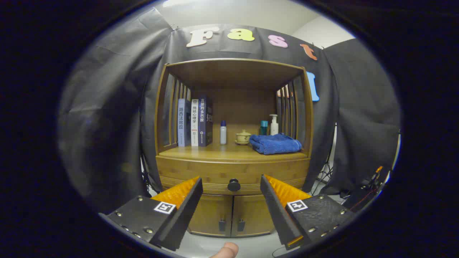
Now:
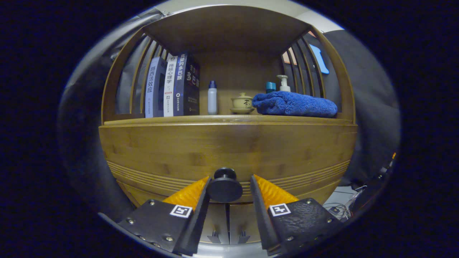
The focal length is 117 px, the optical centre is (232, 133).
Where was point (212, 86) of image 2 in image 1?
[223, 124]
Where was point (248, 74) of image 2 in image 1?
[249, 110]
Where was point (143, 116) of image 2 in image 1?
[177, 145]
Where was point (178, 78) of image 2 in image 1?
[201, 120]
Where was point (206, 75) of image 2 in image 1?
[217, 109]
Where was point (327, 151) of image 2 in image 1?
[283, 173]
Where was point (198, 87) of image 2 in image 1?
[212, 122]
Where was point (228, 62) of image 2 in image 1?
[234, 100]
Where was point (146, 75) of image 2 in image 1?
[176, 115]
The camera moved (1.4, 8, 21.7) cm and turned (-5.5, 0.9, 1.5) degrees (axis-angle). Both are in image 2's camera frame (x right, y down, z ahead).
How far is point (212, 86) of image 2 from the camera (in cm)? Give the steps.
Same point in image 1: (223, 124)
Lens distortion: too large to triangulate
Depth ≈ 37.4 cm
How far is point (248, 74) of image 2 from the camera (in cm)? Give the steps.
Same point in image 1: (249, 110)
Lens distortion: too large to triangulate
Depth ≈ 46.2 cm
